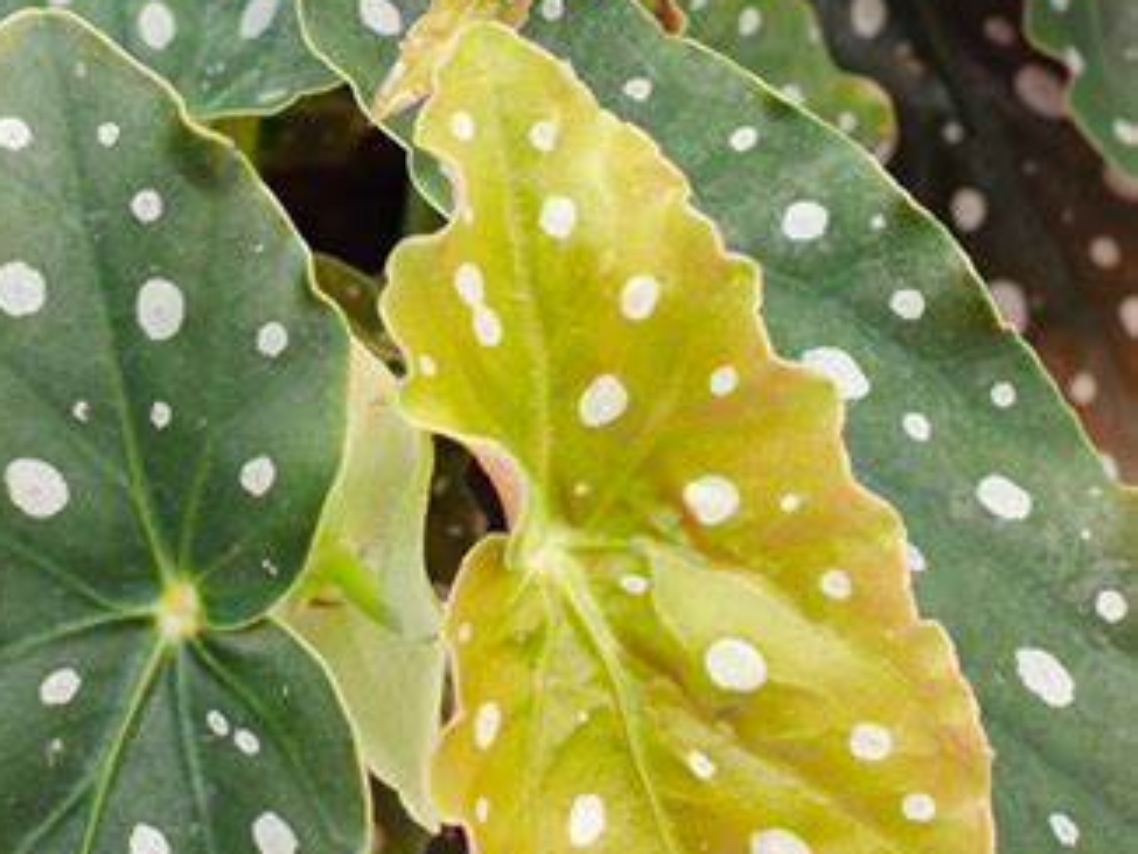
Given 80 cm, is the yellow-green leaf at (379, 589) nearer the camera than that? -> Yes
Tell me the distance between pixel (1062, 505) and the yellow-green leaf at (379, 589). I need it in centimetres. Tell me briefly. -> Best guess: 7.8 cm.
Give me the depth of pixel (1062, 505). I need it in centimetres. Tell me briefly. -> The camera is 47.8 cm from pixel (1062, 505).
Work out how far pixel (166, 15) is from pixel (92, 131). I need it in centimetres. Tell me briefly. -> Around 5.6 cm.
